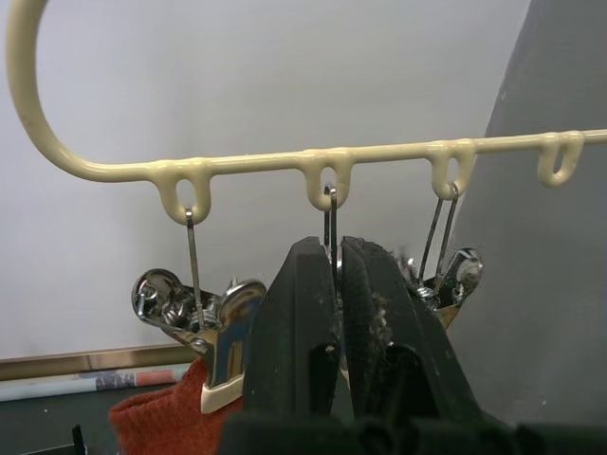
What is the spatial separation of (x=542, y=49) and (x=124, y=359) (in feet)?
3.931

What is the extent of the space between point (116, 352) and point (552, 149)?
1.057 m

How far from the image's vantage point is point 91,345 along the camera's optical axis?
936 mm

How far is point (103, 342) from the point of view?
94.2 cm

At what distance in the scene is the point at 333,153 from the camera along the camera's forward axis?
0.118 meters

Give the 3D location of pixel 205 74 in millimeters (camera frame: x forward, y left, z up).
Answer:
(691, 185, 285)

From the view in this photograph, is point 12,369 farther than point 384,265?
Yes

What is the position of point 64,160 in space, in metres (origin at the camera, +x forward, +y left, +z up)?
(0.105, 0.068, 0.019)

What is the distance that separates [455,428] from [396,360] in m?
0.014

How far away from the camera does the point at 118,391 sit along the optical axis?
3.098ft

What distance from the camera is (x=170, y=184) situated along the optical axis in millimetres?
110

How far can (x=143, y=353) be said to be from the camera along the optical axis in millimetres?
973

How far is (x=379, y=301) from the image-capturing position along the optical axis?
0.231 feet

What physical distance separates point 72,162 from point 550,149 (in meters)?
0.158

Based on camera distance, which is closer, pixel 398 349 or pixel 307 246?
pixel 398 349

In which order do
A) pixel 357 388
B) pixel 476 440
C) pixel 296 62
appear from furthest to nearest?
pixel 296 62 > pixel 357 388 > pixel 476 440

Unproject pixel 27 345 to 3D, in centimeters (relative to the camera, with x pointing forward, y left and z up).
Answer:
(88.9, 67.1, -28.5)

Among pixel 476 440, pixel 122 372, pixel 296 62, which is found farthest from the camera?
pixel 122 372

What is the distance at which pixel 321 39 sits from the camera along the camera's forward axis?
0.703 meters

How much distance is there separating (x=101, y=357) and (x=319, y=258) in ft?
3.477

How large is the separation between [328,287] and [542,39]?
895mm

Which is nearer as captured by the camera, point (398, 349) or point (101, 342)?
point (398, 349)

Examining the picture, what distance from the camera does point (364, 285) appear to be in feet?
0.250
